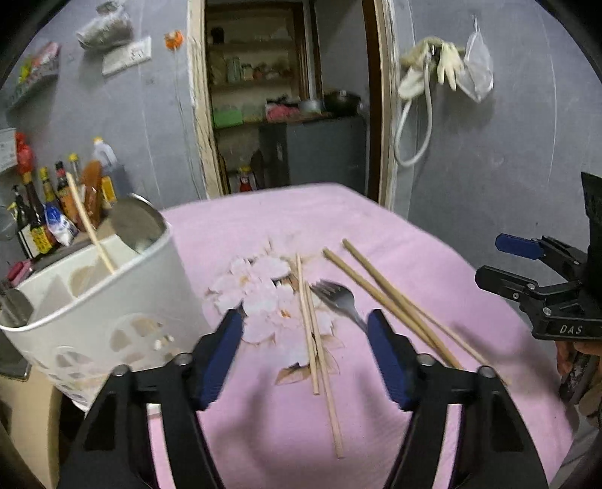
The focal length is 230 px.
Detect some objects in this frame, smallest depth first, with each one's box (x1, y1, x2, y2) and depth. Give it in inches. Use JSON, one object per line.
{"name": "metal ladle", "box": [110, 193, 167, 254], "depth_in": 4.2}
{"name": "wooden chopstick", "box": [304, 282, 344, 459], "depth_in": 5.3}
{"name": "wooden chopstick", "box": [296, 254, 319, 395], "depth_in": 7.4}
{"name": "wooden chopstick", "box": [342, 239, 510, 386], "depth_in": 8.5}
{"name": "wooden chopstick", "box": [342, 239, 460, 365], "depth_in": 8.5}
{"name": "wooden chopstick", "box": [323, 248, 462, 369], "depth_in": 8.7}
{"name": "metal fork", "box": [310, 280, 368, 334], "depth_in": 8.9}
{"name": "white glove", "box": [398, 67, 424, 100], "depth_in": 23.3}
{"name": "green plastic container", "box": [213, 109, 243, 128], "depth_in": 59.8}

